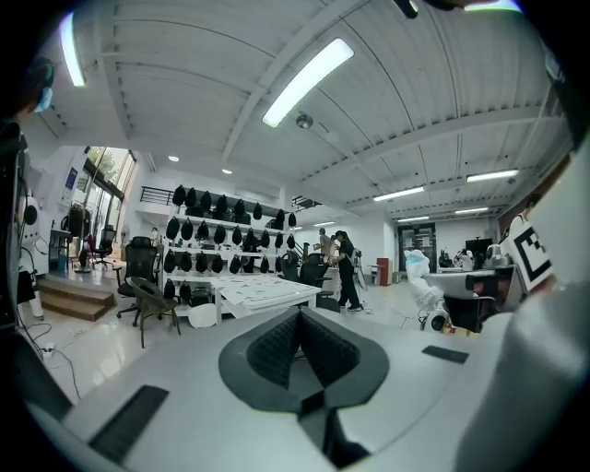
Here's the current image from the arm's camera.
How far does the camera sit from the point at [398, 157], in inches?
80.9
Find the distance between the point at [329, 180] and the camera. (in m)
3.234
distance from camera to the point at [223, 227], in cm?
179.1
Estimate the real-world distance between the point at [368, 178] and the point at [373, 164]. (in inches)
20.4
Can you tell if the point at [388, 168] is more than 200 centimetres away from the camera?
Yes
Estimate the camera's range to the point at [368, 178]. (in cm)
292.3
